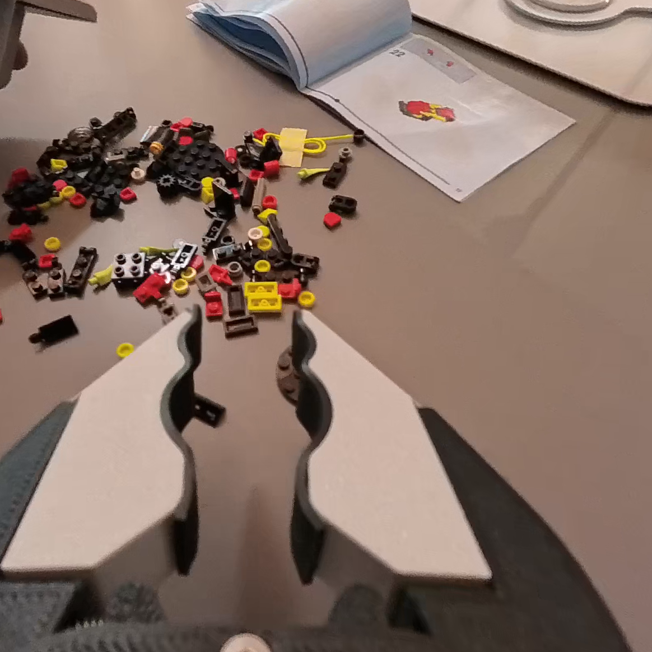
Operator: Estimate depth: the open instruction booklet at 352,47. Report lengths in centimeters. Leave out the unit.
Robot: 32.1
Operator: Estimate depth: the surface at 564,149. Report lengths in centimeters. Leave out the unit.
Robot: 29.4
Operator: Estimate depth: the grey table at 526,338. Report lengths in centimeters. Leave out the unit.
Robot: 22.3
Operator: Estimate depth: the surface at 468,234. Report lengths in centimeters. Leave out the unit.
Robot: 25.4
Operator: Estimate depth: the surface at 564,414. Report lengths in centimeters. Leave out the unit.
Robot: 20.4
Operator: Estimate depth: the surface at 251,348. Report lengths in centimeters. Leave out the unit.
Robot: 20.5
